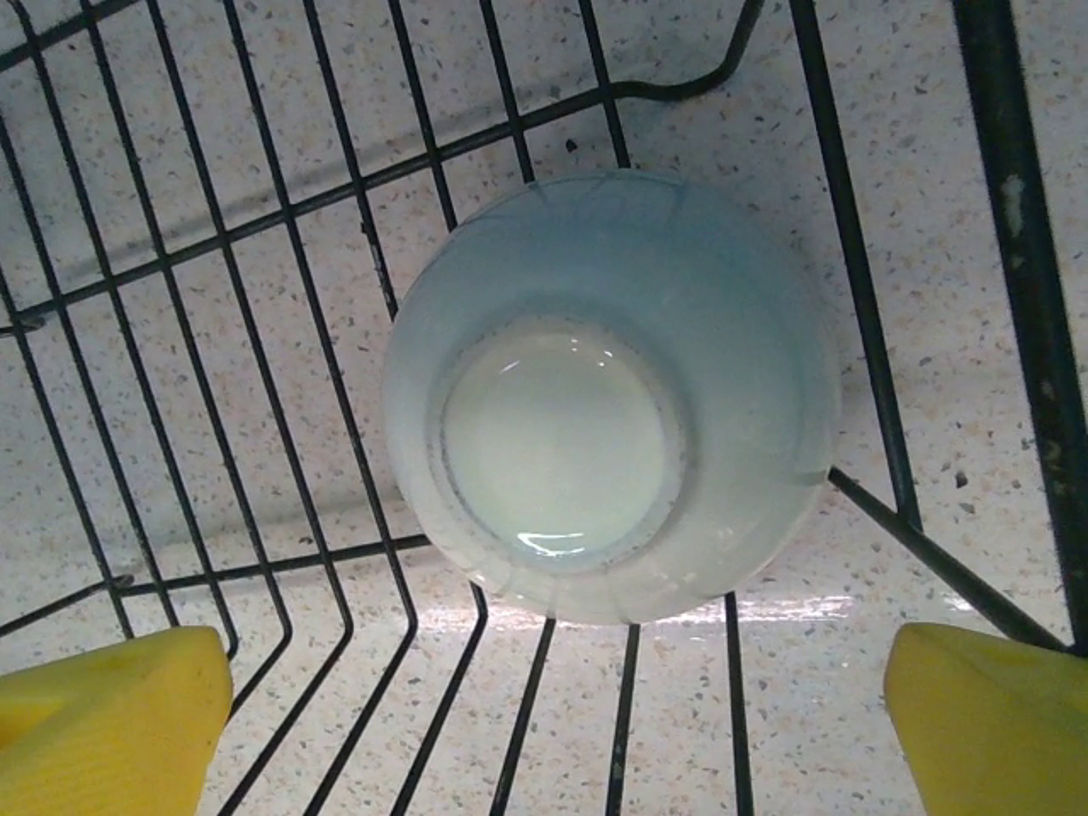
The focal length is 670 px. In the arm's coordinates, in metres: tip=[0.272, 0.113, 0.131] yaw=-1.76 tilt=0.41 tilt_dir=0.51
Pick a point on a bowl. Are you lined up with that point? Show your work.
Bowl: at (609, 381)
Going straight down, the gripper lands at: (606, 570)
Gap right in the image ~ 0.001 m
Gap up in the image ~ 0.036 m
Image right, in the arm's axes = (cos(yaw), sin(yaw)) = (cos(-1.76), sin(-1.76)) = (-0.188, -0.982)
Image up, in the arm's axes = (-sin(yaw), cos(yaw)) = (0.982, -0.188)
Move = gap right * image right + gap up * image up = 0.001 * (-0.188, -0.982) + 0.036 * (0.982, -0.188) = (0.035, -0.008) m
Target = tip + move = (0.272, 0.113) + (0.035, -0.008) = (0.307, 0.105) m
Distance to move = sqrt(0.035**2 + (-0.008)**2) = 0.036 m
Lined up (within 0.02 m)? 0.036 >= 0.02, so no
